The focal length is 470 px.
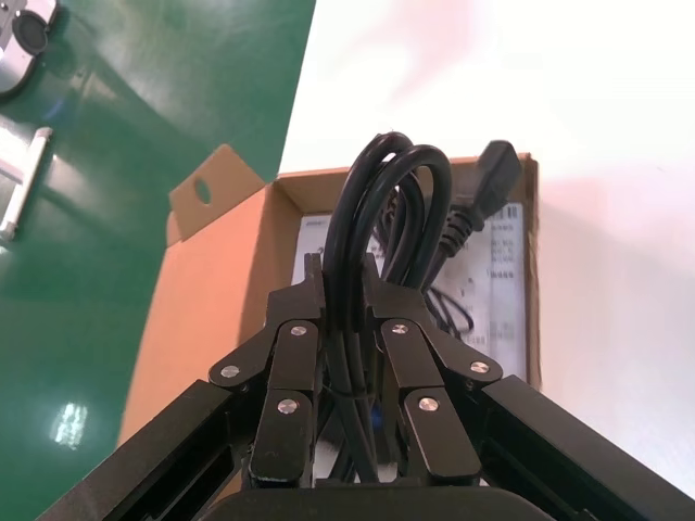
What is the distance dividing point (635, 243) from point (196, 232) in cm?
33.9

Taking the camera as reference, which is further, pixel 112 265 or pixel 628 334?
pixel 112 265

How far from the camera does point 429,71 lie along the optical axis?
15.72 inches

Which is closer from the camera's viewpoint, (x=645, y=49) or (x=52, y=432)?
(x=645, y=49)

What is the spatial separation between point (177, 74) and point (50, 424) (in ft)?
4.13

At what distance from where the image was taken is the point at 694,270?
29.4 centimetres

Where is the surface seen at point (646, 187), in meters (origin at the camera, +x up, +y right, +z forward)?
(0.047, 0.191, 0.318)

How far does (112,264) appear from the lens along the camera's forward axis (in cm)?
143.9

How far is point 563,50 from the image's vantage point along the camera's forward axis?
368mm

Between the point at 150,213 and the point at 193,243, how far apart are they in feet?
3.85

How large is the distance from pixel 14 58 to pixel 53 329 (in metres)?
1.29

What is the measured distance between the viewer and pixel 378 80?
413mm

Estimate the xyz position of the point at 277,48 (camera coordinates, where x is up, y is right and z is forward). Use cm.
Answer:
(73.5, -24.4, 162.4)

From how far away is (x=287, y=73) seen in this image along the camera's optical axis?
1559 millimetres

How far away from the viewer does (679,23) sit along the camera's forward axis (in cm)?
34.9

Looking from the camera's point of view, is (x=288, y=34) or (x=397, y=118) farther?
(x=288, y=34)

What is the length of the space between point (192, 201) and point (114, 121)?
1557 mm

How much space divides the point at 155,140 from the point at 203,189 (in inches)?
53.64

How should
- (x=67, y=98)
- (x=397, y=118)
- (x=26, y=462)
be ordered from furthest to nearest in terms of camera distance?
(x=67, y=98), (x=26, y=462), (x=397, y=118)

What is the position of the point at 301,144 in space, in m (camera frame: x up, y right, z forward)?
(0.103, -0.042, 0.419)

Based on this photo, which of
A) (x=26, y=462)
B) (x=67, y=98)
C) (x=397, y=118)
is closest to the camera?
(x=397, y=118)

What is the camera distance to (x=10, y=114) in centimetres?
188.8

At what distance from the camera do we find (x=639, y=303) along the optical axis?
0.969 ft
